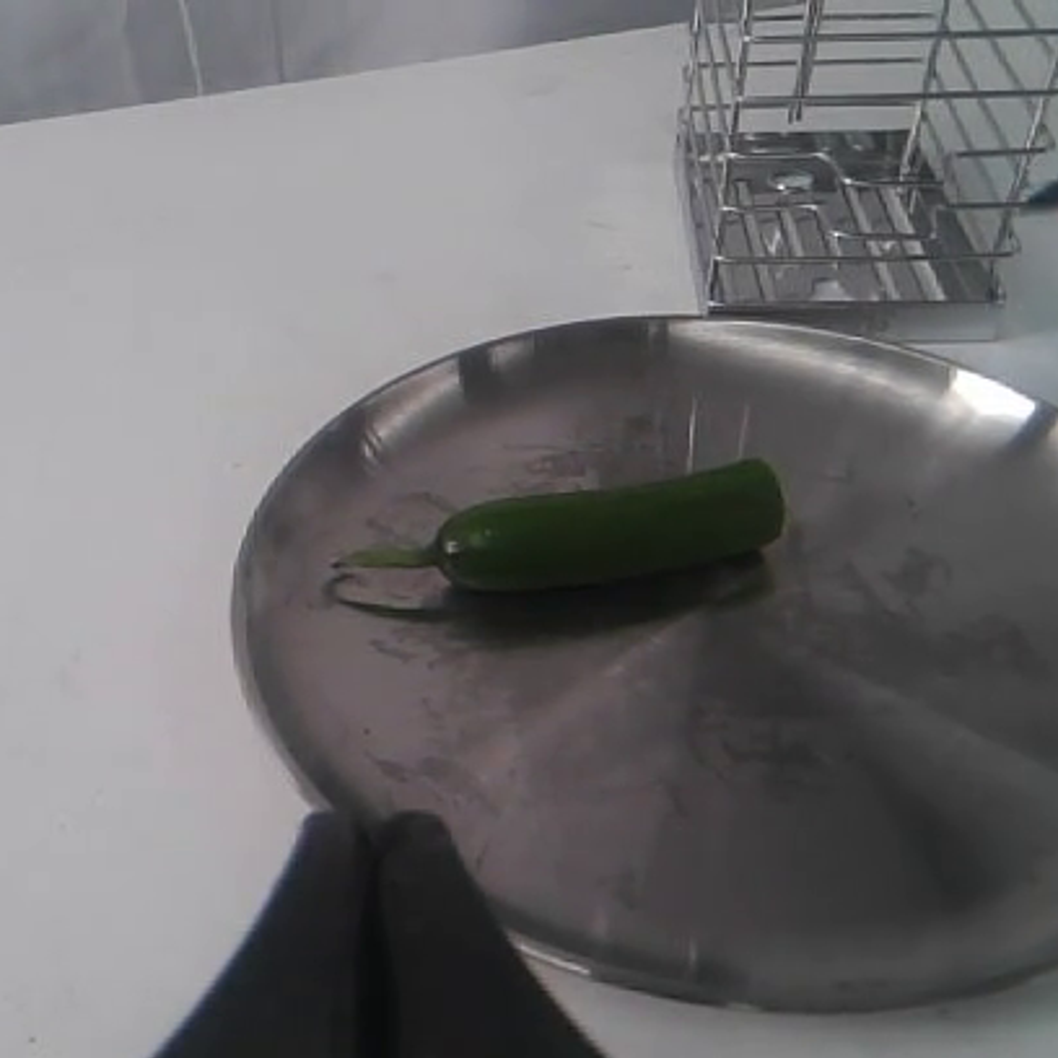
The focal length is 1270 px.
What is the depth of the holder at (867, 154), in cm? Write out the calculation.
Real size ~ 15.4 cm
Opposite edges: (680, 154), (1043, 154)
Apparent size = 1043 - 680 = 363 px
Depth = focal length * real size / apparent size = 1270 * 15.4 / 363 = 53.9 cm
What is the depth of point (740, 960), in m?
0.267
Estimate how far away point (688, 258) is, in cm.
51.3
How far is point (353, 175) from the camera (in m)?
0.604
